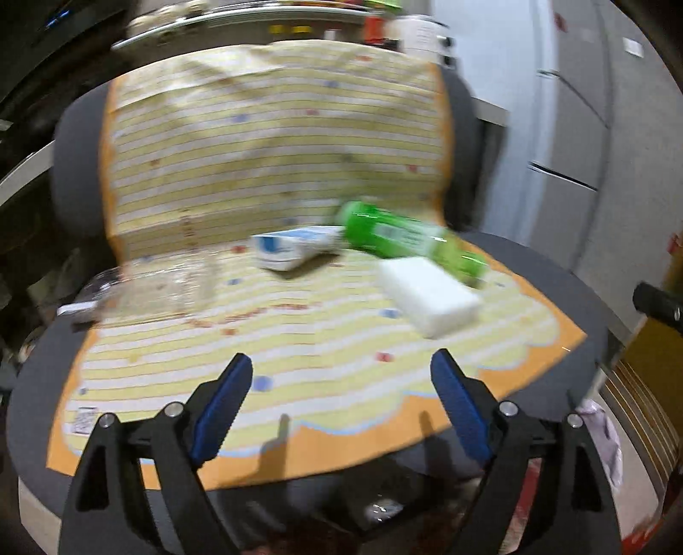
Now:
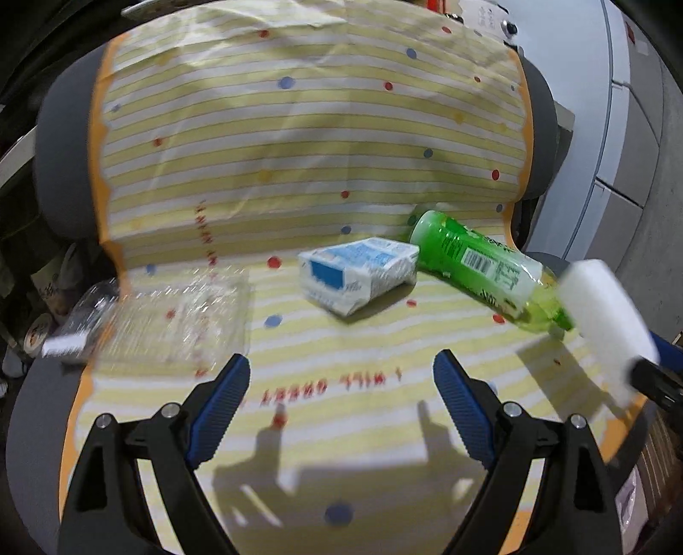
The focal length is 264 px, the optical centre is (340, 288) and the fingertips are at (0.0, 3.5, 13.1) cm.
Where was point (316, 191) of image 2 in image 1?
[264, 193]
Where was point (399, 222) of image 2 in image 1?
[330, 212]
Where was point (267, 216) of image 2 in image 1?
[231, 213]
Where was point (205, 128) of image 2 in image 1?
[188, 152]
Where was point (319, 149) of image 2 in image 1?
[265, 163]
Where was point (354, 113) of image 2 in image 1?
[288, 135]
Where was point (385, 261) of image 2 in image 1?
[314, 236]
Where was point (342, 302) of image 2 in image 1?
[280, 262]
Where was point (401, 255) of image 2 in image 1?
[327, 232]
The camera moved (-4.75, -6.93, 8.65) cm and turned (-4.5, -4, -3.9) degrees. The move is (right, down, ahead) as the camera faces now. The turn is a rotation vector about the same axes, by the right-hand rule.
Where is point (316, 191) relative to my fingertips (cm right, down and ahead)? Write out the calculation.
Same point in image 1: (264, 193)
Lens distortion: too large to triangulate
Depth by eye ≈ 25.3 cm
Right of the camera ≈ -2.5 cm
Down from the camera ≈ -9.7 cm
Offset = (right, down, depth) - fingertips = (-2.5, -9.7, 25.3) - (0.0, 3.5, 13.1) = (-2.5, -13.2, 12.2) cm
Would closing now pinch that exact spot? no
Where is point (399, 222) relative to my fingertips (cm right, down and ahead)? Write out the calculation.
Same point in image 1: (330, 212)
Lens distortion: small
With the camera's turn undone = (330, 212) rotated by (4.5, 4, 3.9) degrees = (354, 189)
Shift in x = 354 - 399 = -45 px
Pixels from centre = 354 - 340 = 14 px
Depth = (focal length · move right - pixels from centre · move ahead) / shift = (264 · (-4.75) - 14 · 8.65) / (-45) = (-1254 - 121.1) / (-45) = -1375.1 / (-45) = 30.6 cm
Right of the camera ≈ 7.1 cm
Down from the camera ≈ -8.0 cm
Offset = (right, down, depth) - fingertips = (7.1, -8.0, 30.6) - (0.0, 3.5, 13.1) = (7.1, -11.5, 17.5) cm
Would closing now pinch that exact spot? no
